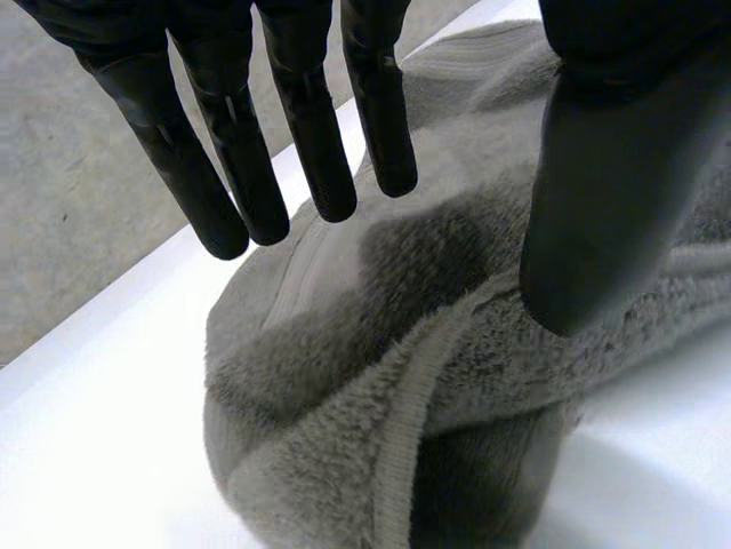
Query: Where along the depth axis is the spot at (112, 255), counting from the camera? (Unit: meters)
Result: It's about 0.606 meters away.
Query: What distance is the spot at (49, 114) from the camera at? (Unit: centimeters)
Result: Depth: 53.7 centimeters.
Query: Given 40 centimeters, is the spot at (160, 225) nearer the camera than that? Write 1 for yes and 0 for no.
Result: 0
